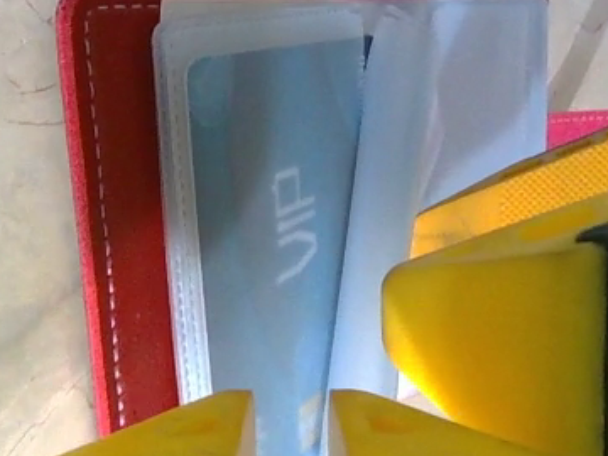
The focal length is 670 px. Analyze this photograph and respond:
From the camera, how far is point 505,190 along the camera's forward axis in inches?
5.51

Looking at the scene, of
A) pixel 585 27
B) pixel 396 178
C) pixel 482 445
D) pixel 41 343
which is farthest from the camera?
pixel 585 27

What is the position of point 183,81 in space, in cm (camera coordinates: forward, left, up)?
(9.6, 1.8, 2.2)

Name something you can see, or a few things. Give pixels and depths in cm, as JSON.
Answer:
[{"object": "blue VIP card", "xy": [271, 240], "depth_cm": 11.8}]

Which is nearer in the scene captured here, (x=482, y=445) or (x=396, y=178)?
(x=482, y=445)

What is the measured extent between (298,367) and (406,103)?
0.184 ft

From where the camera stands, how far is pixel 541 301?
7.8cm

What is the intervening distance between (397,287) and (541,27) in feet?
0.411

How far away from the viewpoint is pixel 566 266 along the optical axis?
2.94 inches

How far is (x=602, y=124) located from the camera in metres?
0.228

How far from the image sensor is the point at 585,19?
0.237 meters

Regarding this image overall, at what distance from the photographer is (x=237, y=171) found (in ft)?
0.355

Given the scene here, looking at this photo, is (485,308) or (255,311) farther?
(255,311)

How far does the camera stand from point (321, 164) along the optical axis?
0.125 m

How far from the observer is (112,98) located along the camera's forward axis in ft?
0.309

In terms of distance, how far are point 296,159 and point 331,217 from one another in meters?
0.017

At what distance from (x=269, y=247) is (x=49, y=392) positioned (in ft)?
0.139

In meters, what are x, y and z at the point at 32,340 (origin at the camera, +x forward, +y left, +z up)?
(0.099, 0.040, -0.017)
